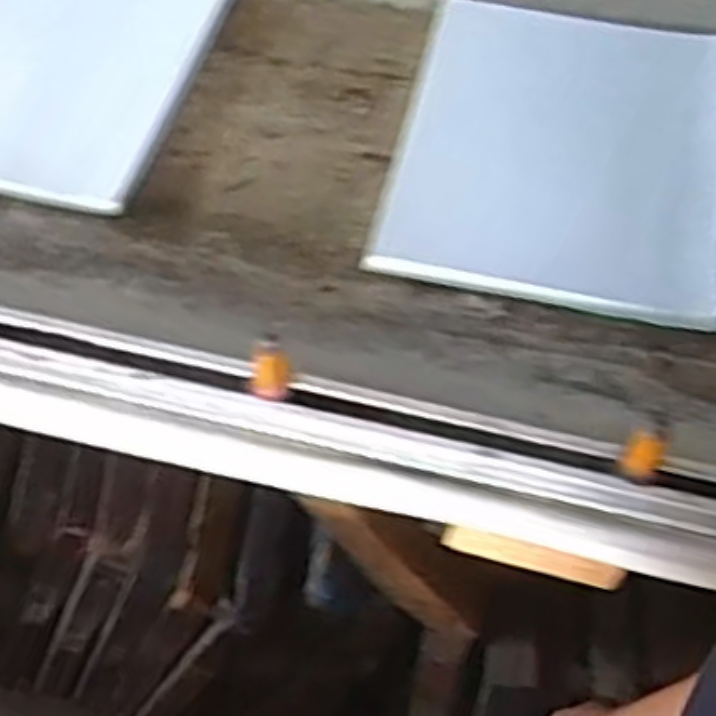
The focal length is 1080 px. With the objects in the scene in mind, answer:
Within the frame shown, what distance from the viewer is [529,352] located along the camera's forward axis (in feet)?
2.081

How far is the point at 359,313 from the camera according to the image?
0.642 meters

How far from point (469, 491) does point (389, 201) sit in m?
0.222

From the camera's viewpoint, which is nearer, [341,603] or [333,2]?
[333,2]

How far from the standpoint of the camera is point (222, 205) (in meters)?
0.690

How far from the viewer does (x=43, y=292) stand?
0.639 meters

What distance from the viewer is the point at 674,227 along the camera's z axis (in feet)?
2.316

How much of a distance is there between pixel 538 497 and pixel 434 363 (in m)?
0.104

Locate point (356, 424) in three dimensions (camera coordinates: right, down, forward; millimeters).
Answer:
(-1, 35, 566)

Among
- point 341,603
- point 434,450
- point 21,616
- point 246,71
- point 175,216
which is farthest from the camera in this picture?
point 21,616

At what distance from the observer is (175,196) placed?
0.691 metres

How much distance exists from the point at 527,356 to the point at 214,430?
0.613 ft

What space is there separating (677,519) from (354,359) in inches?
7.61

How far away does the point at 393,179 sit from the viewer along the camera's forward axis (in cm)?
71.8

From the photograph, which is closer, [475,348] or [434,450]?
[434,450]

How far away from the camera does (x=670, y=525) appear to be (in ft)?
1.843

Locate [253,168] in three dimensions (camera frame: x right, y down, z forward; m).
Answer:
(-0.069, -0.126, 0.712)

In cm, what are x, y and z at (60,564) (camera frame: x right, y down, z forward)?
(-29.5, 20.5, 106.8)

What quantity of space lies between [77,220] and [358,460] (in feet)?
0.801

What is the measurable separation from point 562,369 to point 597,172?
173 mm

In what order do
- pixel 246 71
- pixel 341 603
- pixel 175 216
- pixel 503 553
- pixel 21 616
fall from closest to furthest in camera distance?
pixel 503 553, pixel 175 216, pixel 246 71, pixel 341 603, pixel 21 616

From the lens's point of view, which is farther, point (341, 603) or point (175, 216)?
point (341, 603)

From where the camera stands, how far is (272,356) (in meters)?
0.538
